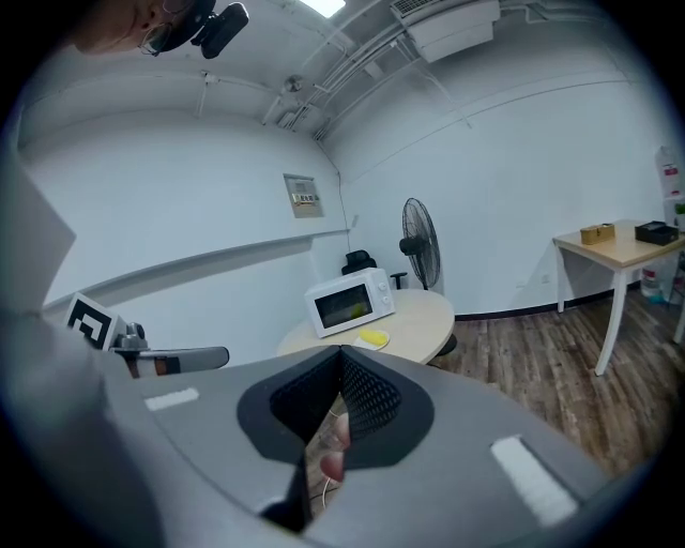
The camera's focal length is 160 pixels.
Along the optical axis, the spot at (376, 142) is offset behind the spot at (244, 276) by 0.41 m.
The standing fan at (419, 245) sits 1.31 m from the camera.
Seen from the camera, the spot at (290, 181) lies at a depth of 1.70 m.
